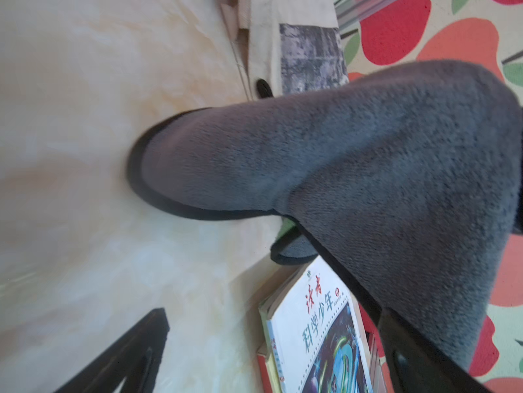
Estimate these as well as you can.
the fluffy grey cloth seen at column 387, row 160 fingertip range: 0.079 meters
the book seen at column 308, row 311 lateral offset from jaws: right: 0.039 meters
remaining stroke from the fingertips to the book seen at column 308, row 311: 0.099 meters
